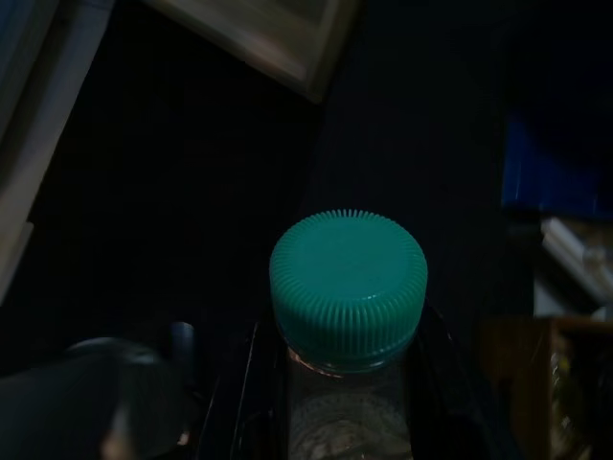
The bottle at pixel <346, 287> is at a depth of 0.066 m.
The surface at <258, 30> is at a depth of 0.597 m.
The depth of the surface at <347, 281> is 0.067 m.
